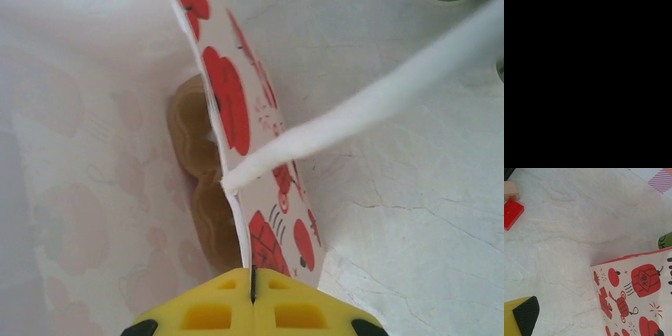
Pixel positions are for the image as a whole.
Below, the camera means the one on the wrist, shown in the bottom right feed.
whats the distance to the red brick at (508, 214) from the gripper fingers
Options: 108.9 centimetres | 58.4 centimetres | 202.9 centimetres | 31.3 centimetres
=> 31.3 centimetres
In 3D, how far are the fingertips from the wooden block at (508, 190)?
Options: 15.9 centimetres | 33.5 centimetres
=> 33.5 centimetres
